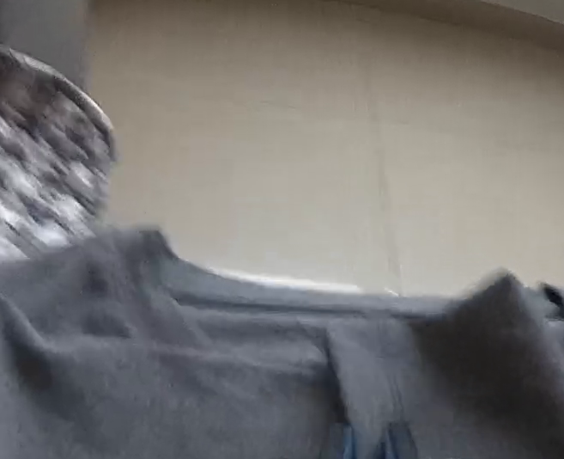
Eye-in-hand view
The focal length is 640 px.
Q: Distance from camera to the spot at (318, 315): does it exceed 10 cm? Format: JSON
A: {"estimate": true}
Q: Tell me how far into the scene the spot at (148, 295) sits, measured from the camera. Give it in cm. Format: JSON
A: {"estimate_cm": 22.2}
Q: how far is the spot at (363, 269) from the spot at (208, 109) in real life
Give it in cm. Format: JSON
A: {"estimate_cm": 50.4}
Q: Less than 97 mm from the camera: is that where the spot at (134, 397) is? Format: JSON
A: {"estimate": false}
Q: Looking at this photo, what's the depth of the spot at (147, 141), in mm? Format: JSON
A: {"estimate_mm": 1124}
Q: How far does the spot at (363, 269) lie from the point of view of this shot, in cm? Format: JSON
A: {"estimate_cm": 92.3}
